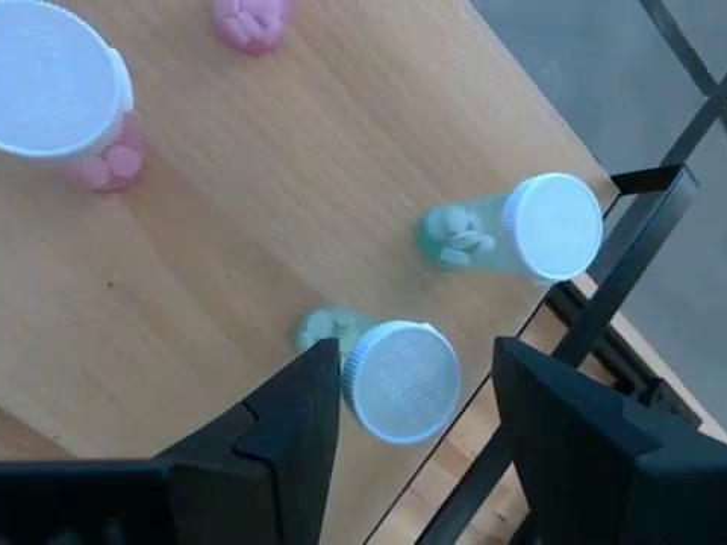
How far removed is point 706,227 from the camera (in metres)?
1.554

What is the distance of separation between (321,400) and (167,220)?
9.1 centimetres

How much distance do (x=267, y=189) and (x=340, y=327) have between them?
50 mm

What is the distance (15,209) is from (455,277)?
137 millimetres

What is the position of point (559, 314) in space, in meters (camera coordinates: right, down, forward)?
(0.152, 0.032, 0.376)

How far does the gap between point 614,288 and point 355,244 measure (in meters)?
0.087

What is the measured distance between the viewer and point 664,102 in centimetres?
147.8

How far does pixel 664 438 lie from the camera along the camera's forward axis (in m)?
0.061

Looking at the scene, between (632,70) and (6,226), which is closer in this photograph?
(6,226)

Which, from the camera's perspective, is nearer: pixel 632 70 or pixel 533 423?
pixel 533 423

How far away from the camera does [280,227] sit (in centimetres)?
15.9

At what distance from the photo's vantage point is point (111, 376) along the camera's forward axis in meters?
0.144

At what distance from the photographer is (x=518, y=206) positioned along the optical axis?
116 millimetres

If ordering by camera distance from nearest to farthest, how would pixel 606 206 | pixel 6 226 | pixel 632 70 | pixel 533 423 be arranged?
pixel 533 423, pixel 6 226, pixel 606 206, pixel 632 70

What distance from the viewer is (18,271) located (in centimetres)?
13.6

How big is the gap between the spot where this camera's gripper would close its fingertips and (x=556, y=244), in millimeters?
43

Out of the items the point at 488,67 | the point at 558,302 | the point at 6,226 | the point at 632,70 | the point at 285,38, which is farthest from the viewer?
the point at 632,70

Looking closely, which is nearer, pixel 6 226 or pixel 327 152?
pixel 6 226

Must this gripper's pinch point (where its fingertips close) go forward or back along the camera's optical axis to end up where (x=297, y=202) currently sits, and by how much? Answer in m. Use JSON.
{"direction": "forward", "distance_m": 0.052}

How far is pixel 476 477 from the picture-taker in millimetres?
145

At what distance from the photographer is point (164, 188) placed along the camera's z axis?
0.148 meters

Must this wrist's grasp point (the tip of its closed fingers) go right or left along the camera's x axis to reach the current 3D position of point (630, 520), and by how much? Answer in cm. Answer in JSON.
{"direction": "right", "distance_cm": 1.9}

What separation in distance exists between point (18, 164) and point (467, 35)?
0.149 meters

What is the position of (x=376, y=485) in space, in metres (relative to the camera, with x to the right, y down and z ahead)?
(0.005, 0.074, 0.171)

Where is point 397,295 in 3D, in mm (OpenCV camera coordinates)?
(12, 8, 173)

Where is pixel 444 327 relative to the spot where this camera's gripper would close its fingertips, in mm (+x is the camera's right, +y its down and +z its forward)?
(16, 1, 69)

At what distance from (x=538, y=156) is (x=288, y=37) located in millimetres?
101
